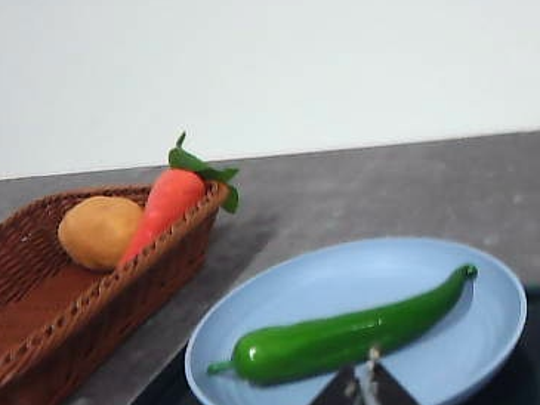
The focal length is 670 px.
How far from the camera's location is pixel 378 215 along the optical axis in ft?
1.92

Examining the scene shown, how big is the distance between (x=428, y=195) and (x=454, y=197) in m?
0.03

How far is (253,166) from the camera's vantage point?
808 millimetres

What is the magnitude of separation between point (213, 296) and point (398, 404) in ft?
1.38

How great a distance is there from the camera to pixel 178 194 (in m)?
0.54

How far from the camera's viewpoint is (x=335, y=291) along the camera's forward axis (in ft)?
1.47

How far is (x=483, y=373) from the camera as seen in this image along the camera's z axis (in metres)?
0.30

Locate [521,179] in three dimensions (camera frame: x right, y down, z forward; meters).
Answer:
(0.226, -0.022, 0.582)

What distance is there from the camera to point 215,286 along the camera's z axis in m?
0.53

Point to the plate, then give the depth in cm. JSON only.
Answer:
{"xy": [323, 290], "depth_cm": 45.2}

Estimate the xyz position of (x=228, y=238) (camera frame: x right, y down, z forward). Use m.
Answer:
(-0.037, 0.033, 0.615)

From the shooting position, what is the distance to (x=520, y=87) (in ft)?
2.26

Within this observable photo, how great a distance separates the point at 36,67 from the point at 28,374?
607 millimetres

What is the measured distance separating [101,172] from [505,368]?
0.69 meters

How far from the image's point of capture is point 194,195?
545mm

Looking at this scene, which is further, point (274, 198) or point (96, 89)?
point (96, 89)

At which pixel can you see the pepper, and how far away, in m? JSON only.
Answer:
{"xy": [343, 331], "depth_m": 0.368}

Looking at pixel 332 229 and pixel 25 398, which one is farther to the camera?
pixel 332 229

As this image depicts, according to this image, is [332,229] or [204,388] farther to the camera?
[332,229]
